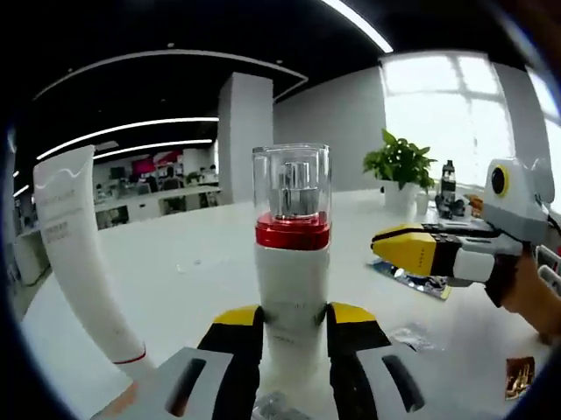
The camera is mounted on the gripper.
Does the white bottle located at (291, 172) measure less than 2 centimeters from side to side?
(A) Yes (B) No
B

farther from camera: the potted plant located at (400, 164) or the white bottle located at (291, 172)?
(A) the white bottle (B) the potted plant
B

